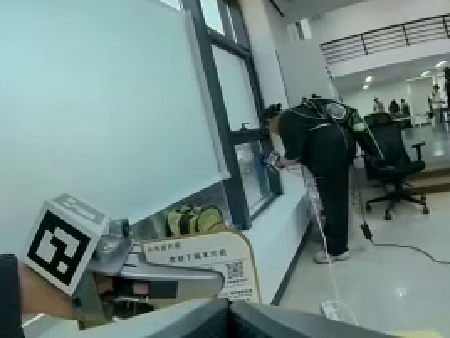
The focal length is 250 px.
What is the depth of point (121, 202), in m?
1.021
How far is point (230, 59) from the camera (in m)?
2.150
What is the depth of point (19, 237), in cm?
64.0
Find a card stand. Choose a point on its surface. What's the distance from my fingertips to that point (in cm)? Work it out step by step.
Where the fingertips would meet: at (215, 300), depth: about 10.7 cm
Card stand: at (190, 261), depth: about 25.8 cm
Forward = object depth - fingertip depth = 25.8 - 10.7 = 15.1 cm
Right of the fingertips: about -3.6 cm
Down from the fingertips: about 3.2 cm
Distance = sqrt(forward^2 + right^2 + down^2) = sqrt(15.1^2 + (-3.6)^2 + 3.2^2) = 15.8 cm
